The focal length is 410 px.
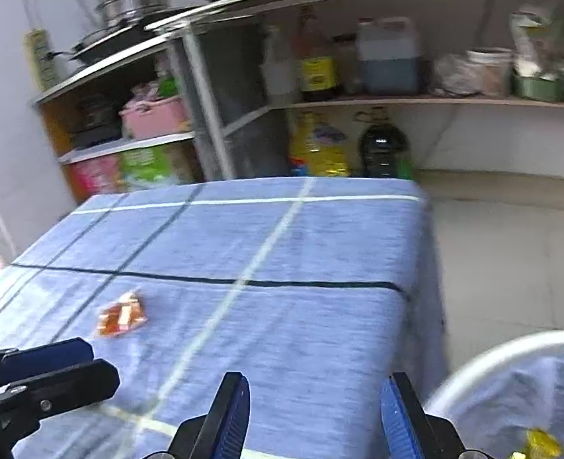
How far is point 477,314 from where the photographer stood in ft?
2.66

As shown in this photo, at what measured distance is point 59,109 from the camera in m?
1.28

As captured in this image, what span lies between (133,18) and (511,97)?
1.02 meters

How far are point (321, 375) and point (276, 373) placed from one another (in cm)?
3.1

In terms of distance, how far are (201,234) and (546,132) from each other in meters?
1.08

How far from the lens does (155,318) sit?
342 millimetres

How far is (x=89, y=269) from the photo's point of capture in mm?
456

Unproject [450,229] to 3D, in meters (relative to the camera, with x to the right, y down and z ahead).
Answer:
(0.486, -0.009, 1.114)

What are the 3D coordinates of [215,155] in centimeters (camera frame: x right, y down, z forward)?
(-17.4, -19.6, 105.4)

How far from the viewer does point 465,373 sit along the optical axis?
0.775 feet

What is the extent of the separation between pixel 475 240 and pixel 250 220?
0.81 meters

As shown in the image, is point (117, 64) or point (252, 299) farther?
point (117, 64)

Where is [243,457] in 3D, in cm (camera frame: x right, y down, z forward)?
(-2.4, 12.7, 20.3)

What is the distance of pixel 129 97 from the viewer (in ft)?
3.99

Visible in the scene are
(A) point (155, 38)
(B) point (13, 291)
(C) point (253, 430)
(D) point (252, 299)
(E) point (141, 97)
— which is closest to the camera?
(C) point (253, 430)

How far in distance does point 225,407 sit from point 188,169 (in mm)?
1215

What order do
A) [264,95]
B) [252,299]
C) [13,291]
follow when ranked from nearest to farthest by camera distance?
[252,299], [13,291], [264,95]

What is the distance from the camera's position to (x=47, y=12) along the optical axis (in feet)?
3.84

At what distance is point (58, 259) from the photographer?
51.4 centimetres

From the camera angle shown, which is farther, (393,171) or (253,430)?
(393,171)

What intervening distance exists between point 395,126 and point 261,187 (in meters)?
0.78

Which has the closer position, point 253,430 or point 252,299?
point 253,430

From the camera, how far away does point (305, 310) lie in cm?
30.5
